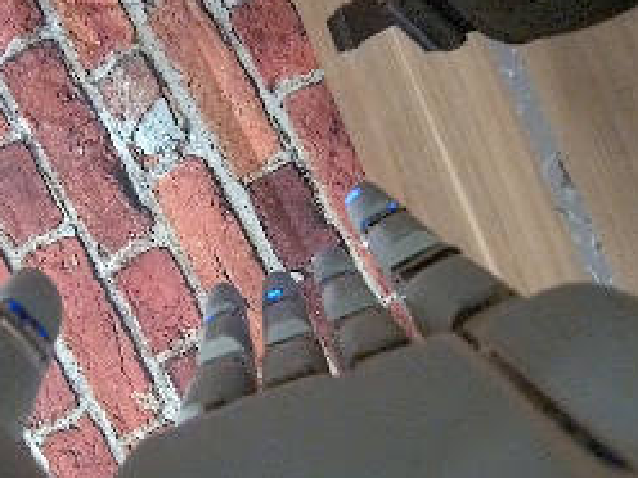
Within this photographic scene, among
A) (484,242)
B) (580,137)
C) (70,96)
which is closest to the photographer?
(580,137)

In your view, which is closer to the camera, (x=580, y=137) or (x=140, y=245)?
(x=580, y=137)

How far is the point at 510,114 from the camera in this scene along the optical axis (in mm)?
287

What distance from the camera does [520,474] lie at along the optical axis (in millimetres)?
59

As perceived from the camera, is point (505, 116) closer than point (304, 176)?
Yes

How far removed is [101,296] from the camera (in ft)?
1.645

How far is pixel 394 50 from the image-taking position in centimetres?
36.9

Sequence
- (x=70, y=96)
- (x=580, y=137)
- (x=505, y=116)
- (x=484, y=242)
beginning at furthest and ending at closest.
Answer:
(x=70, y=96) > (x=484, y=242) > (x=505, y=116) > (x=580, y=137)

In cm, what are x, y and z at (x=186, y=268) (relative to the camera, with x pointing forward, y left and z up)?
(51.4, 12.5, -2.5)

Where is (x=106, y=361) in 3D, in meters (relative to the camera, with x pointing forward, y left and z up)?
(0.504, 0.199, -0.105)

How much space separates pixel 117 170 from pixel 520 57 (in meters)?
0.359

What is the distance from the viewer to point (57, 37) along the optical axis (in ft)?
1.604

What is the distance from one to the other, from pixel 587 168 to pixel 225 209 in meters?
0.325

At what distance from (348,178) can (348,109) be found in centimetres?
6.0

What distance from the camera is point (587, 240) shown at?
277mm

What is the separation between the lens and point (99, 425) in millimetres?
505

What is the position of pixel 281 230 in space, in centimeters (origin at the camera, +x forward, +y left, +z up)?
(52.6, 3.8, 0.7)

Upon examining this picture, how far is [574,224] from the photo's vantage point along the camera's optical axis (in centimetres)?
28.0

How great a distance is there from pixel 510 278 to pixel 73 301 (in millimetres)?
363

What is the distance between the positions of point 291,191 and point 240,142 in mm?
63

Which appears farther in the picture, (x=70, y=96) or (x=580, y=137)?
(x=70, y=96)

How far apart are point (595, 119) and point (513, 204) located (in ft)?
0.278

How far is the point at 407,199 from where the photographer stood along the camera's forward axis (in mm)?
460
